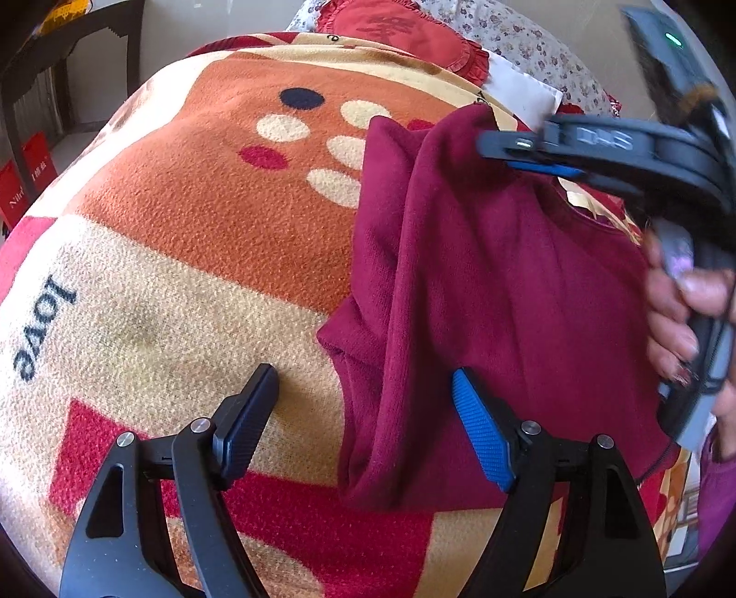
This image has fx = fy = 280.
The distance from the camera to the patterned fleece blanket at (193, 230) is twelve centimetres.
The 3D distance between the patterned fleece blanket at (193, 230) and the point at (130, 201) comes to five centimetres.
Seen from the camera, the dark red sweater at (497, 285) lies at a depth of thirteen centimetres.
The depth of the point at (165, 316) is ten centimetres.
